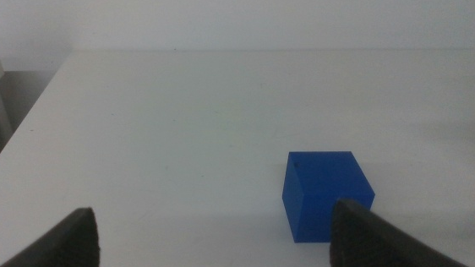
The blue cube lies roughly 0.167 m from the fingertips.
